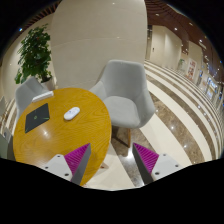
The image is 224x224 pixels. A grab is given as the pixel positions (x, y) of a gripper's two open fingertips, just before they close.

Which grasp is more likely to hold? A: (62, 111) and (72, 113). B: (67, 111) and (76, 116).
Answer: B

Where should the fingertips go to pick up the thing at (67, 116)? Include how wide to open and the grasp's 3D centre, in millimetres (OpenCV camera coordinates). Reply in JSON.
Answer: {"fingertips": [[63, 115], [73, 121]], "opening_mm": 87, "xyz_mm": [-240, 36, 433]}

